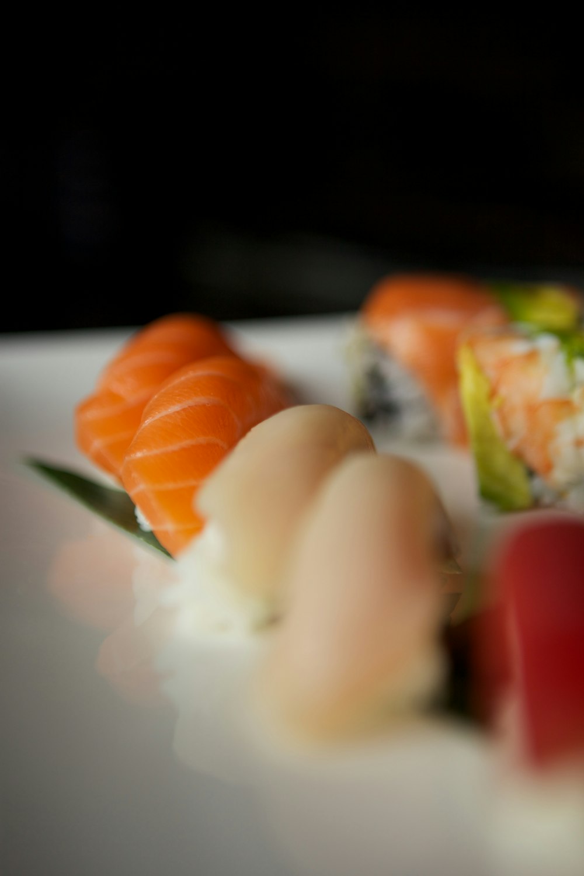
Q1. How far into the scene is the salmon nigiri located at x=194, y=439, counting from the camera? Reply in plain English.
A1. It's roughly 276 millimeters from the lens.

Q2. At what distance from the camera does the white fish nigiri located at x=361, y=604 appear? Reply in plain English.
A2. I'd say 228 millimeters.

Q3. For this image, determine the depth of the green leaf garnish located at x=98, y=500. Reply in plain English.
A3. 304 millimeters.

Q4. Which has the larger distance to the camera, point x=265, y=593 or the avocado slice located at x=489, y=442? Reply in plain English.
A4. The farther one is the avocado slice located at x=489, y=442.

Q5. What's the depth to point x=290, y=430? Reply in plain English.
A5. The camera is 254 millimeters from point x=290, y=430.

